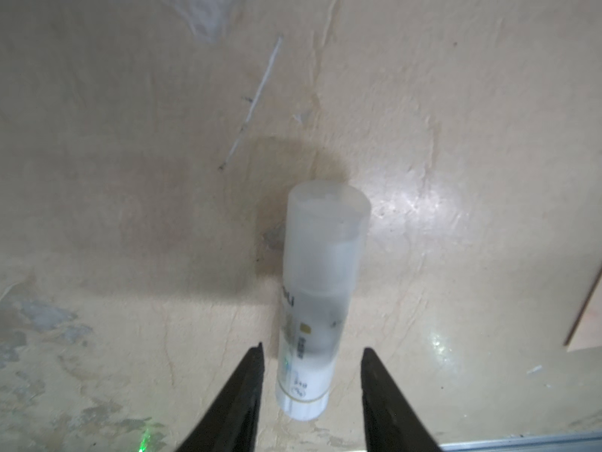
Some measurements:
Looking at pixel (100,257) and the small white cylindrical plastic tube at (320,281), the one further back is pixel (100,257).
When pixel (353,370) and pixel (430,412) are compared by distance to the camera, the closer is pixel (353,370).
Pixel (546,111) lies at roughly 77 millimetres from the camera.
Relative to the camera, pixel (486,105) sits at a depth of 76 millimetres.
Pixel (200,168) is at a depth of 84 millimetres.
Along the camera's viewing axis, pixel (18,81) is 71 millimetres out.
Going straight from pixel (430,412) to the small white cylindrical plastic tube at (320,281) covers 153 millimetres.
